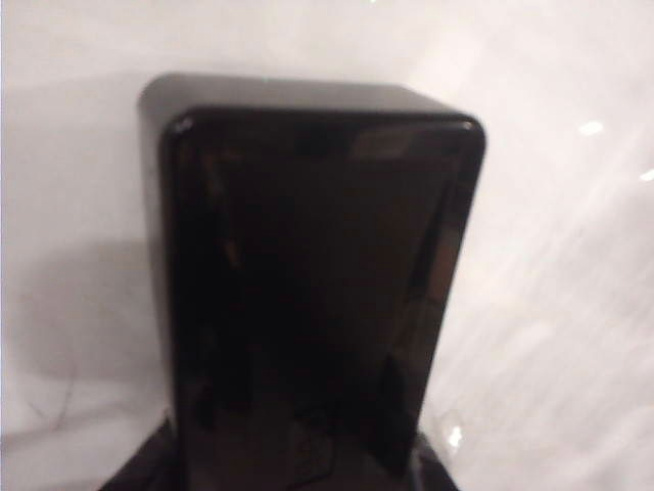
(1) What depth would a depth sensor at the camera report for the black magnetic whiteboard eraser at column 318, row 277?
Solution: About 83mm.
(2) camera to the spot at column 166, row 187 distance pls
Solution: About 71mm.
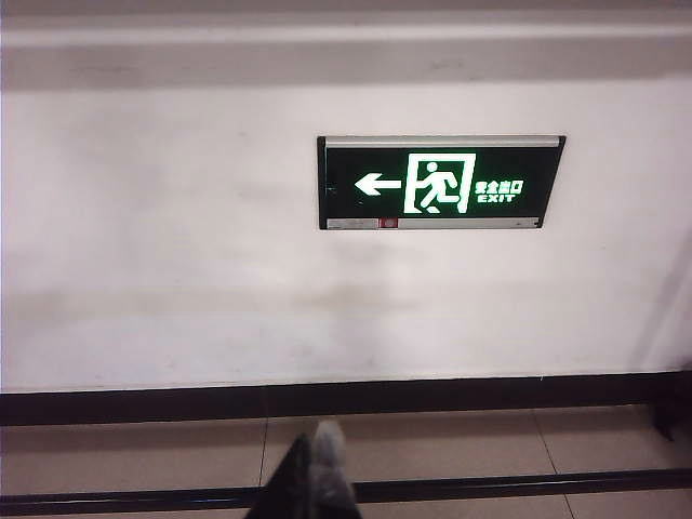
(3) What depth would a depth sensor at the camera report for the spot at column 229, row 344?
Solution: About 1015mm.
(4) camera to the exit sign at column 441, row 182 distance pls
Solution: About 796mm.
